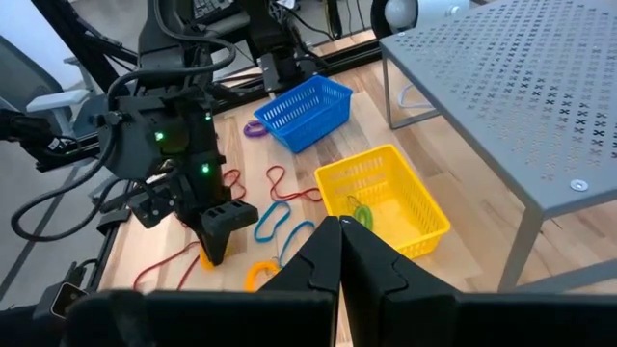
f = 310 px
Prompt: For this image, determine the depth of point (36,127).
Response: 69.8 centimeters

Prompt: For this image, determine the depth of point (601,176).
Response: 20.5 centimeters

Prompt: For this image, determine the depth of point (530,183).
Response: 21.6 centimeters

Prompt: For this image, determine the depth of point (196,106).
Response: 34.6 centimeters

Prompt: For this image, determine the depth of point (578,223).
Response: 34.1 centimeters

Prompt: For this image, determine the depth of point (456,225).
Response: 37.8 centimeters

